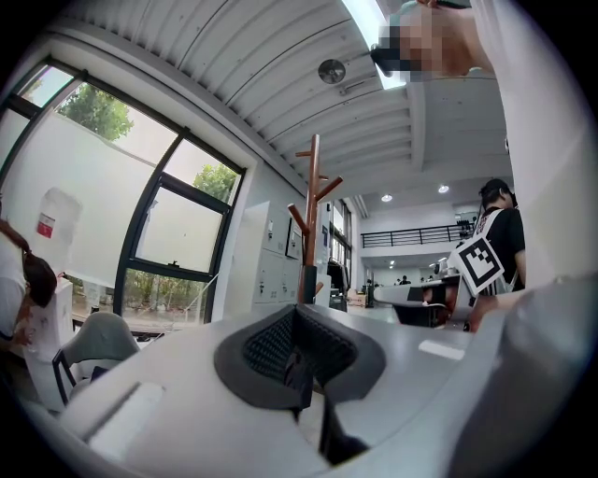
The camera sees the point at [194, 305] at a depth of 4.2 feet.
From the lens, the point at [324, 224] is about 11.1 feet away.
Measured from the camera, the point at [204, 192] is 4.5 feet away.
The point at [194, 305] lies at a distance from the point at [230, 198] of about 4.5 feet.
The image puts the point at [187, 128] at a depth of 3.7 feet.
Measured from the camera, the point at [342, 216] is 18.8 feet away.
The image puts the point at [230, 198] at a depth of 5.6 feet.
